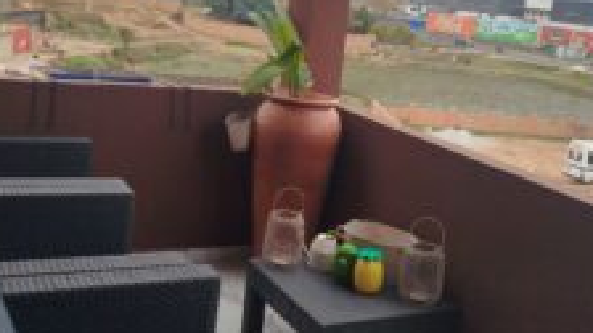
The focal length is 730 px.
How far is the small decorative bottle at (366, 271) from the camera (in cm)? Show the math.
Opposite edges: (368, 246), (368, 295)
Physical size ~ 17.6 cm
Size in pixels = 295 - 246 = 49 px
Depth = focal length * physical size / size in pixels = 730 * 17.6 / 49 = 262.2 cm
